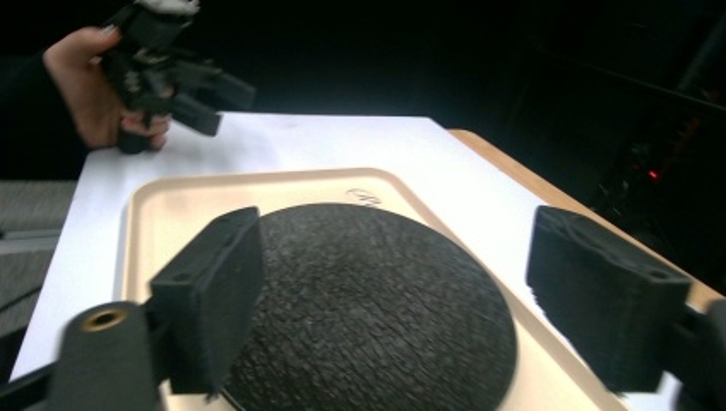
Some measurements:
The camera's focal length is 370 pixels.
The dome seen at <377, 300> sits 26.0 cm from the camera.
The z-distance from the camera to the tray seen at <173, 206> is 33.3 cm.
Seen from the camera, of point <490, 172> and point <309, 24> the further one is point <309, 24>.
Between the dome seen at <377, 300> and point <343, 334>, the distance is 3.8 cm.
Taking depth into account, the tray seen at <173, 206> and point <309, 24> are 89.6 cm apart.
